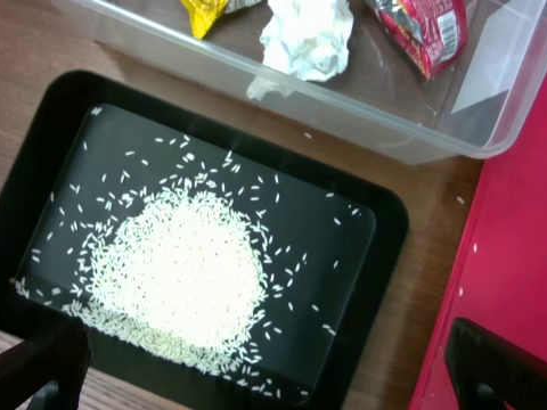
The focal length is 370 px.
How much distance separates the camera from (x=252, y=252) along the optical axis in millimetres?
285

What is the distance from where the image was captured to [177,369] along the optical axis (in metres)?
0.28

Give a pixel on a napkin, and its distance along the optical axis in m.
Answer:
(303, 33), 0.264 m

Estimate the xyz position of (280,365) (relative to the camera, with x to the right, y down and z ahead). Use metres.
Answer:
(0.006, 0.122, 0.282)

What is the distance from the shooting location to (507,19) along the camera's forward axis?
246mm

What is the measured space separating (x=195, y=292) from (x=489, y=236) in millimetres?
235

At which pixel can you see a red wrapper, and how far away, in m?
[419, 23], 0.254 m

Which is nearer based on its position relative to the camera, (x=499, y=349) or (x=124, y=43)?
(x=499, y=349)

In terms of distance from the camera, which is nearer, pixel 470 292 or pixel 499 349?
pixel 499 349

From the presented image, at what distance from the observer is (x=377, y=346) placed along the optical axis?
0.29 metres

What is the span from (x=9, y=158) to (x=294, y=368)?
0.905 ft

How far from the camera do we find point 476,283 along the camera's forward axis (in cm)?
29.1

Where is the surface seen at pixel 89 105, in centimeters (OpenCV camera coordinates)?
(-14.3, -7.7, 28.5)

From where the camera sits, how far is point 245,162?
28.9 centimetres

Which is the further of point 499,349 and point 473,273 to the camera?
point 473,273

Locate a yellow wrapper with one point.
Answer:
[204,11]

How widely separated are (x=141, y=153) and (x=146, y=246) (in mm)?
72

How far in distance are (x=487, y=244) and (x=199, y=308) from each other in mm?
231

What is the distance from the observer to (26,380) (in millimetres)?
71

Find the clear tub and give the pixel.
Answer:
[475,120]

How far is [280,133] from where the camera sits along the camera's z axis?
295 mm
